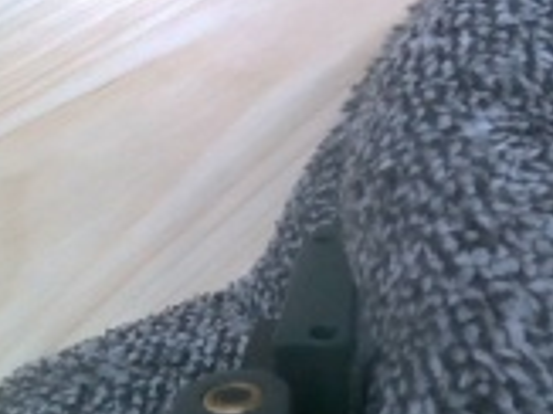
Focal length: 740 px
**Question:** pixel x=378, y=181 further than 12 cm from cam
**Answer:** nope

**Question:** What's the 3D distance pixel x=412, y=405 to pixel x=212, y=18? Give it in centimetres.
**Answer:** Measured in 3D, the distance from pixel x=412, y=405 to pixel x=212, y=18 is 12.8 cm.

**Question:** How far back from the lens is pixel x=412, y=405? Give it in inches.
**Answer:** From the lens, pixel x=412, y=405 is about 2.4 in away.

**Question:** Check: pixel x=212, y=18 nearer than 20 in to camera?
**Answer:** yep

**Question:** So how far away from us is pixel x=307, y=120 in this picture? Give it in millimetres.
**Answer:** Along the camera's viewing axis, pixel x=307, y=120 is 155 mm out.

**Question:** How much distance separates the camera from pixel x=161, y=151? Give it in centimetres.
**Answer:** From where the picture was taken, pixel x=161, y=151 is about 15.6 cm away.

